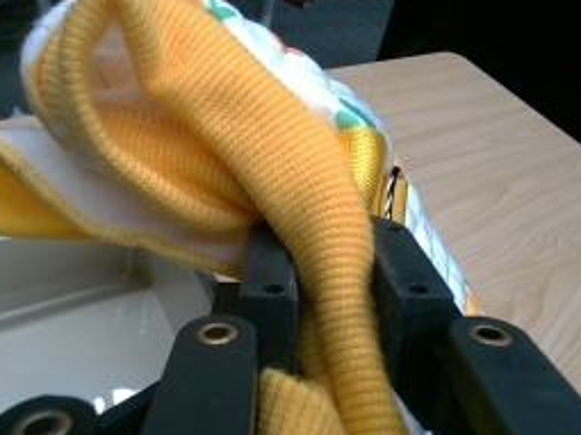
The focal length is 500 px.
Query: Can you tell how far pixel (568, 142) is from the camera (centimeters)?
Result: about 58.6 cm
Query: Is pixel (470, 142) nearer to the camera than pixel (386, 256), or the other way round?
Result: pixel (386, 256)
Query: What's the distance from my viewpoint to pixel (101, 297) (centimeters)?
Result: about 31.6 cm
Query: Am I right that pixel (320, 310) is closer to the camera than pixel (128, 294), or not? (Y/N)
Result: Y
